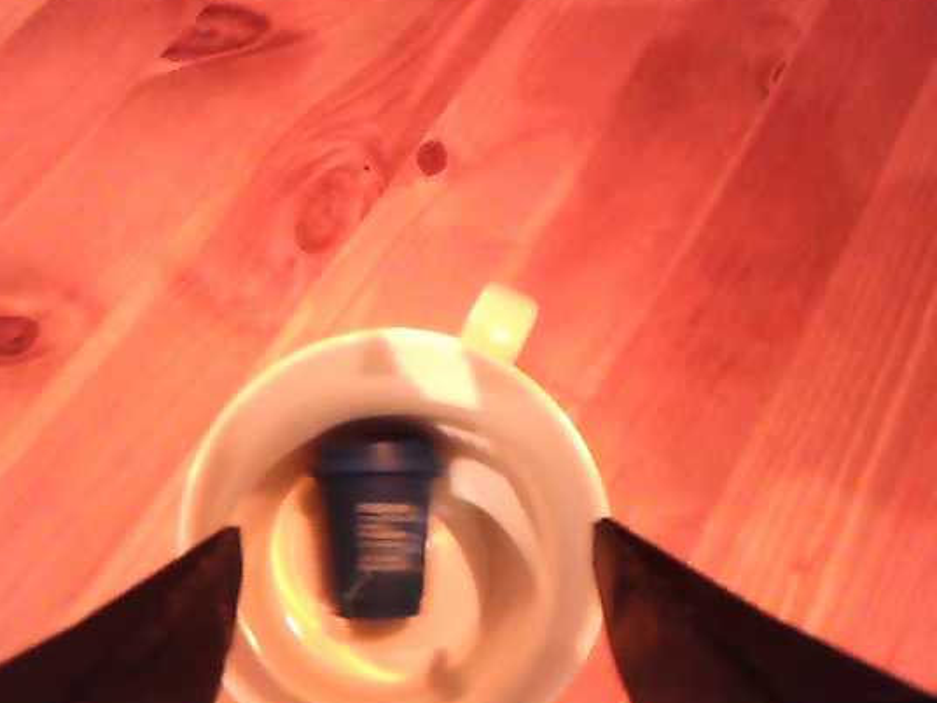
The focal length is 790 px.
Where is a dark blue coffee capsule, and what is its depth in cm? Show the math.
Position in the image: (378, 534)
Edges: (321, 523), (428, 517)
Apparent span = √((428 - 321)² + (523 - 517)²) = 107 px
Real span ≈ 2.7 cm
Depth = focal length × real span / apparent span = 790 × 2.7 / 107 = 19.9 cm
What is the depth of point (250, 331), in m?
0.25
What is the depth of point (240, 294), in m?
0.25
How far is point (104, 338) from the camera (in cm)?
24.3
